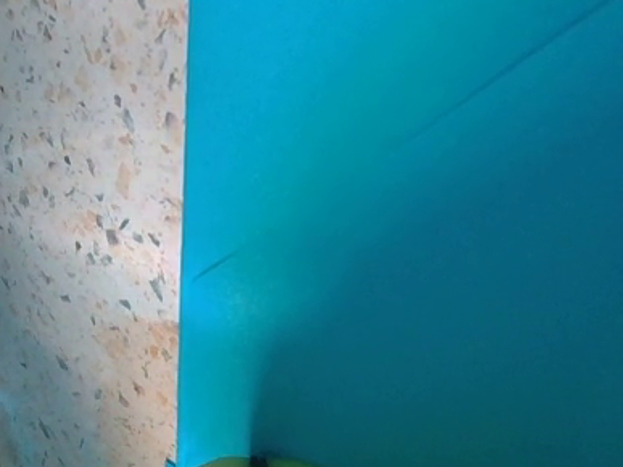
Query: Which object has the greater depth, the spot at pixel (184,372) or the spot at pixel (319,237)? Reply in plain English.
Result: In terms of distance to the camera, between the spot at pixel (184,372) and the spot at pixel (319,237) the larger belongs to the spot at pixel (184,372).
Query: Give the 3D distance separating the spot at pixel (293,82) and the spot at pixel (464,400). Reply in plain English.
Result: A straight line from the spot at pixel (293,82) to the spot at pixel (464,400) would be 3.9 centimetres long.
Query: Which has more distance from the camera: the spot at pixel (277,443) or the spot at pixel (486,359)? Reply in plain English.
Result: Of the spot at pixel (486,359) and the spot at pixel (277,443), the one farther from the camera is the spot at pixel (277,443).
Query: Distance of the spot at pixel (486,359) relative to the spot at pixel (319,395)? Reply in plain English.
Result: As the crow flies, the spot at pixel (319,395) to the spot at pixel (486,359) is 2.4 centimetres.
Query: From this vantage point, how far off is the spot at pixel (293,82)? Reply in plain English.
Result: The depth of the spot at pixel (293,82) is 7.1 centimetres.
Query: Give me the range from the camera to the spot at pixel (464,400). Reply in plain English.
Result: In this image, the depth of the spot at pixel (464,400) is roughly 6.7 centimetres.
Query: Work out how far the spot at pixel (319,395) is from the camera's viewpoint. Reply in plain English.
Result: The spot at pixel (319,395) is at a depth of 8.0 centimetres.
